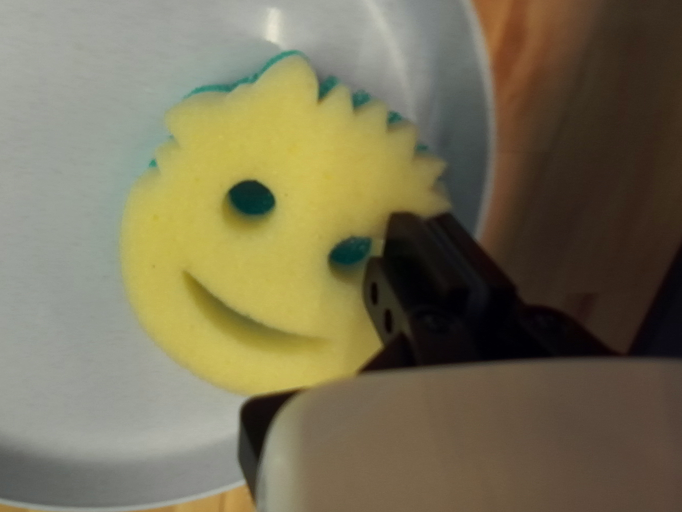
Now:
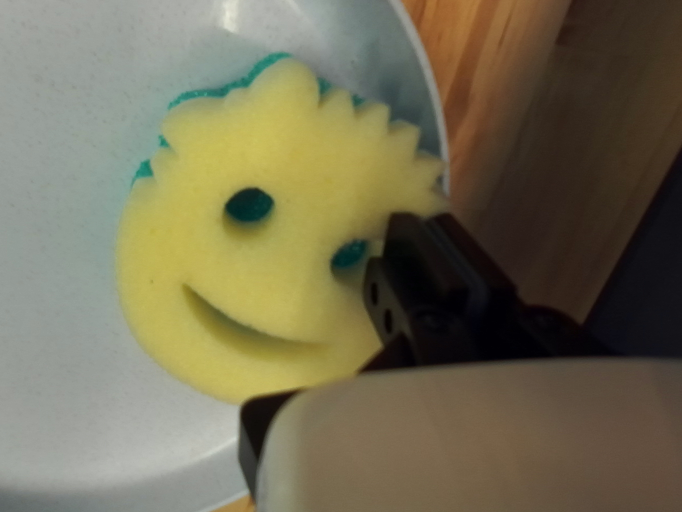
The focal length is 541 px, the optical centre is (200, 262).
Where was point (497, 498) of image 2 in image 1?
on the gripper
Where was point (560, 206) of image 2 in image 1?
[635, 146]
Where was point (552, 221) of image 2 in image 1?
[627, 163]
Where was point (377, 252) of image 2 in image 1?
moved
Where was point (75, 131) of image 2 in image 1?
[118, 97]
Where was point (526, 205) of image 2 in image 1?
[596, 147]
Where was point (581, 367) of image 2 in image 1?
on the gripper
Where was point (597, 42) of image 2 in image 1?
out of view
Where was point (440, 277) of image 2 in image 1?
on the gripper
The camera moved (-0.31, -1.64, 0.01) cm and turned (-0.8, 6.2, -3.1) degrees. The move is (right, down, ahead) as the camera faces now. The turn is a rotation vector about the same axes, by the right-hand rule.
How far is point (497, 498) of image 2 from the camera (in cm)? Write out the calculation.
Match in image 1: it moves with the camera, so can't triangulate
Estimated depth ~ 6.2 cm
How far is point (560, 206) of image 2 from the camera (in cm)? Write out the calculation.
Match in image 1: (635, 146)
Lens distortion: small
Without the rotation = (635, 146) rotated by (0.8, -6.2, 3.1) degrees = (552, 168)
Shift in y = 168 - 206 = -38 px
Pixels from centre = 168 - 262 = -94 px
Depth = (focal length * move down - pixels from centre * move ahead) / shift = (541 * (-1.64) - (-94) * 0.01) / (-38) = (-887.24 - (-0.94)) / (-38) = -886.3 / (-38) = 23.3 cm
